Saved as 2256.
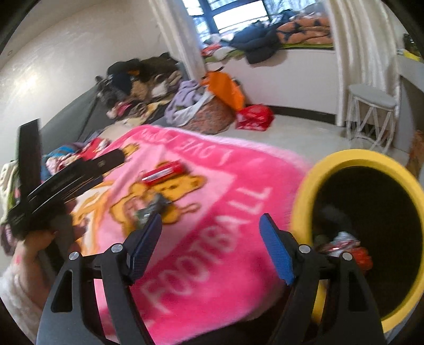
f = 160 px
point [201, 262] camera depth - 8 inches
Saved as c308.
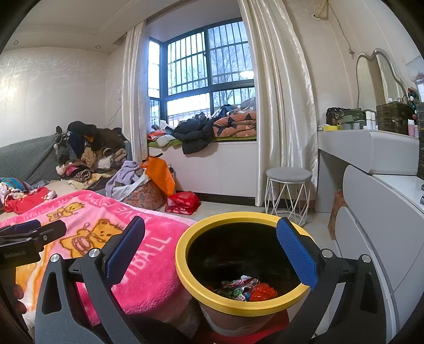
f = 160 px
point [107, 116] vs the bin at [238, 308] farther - Point [107, 116]
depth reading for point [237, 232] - 15 inches
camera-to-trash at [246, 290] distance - 13 inches
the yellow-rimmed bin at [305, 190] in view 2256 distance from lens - 7 inches
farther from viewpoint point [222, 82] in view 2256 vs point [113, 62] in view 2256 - Point [113, 62] in view 2256
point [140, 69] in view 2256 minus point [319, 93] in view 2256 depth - 10 inches
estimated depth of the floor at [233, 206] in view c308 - 64 inches
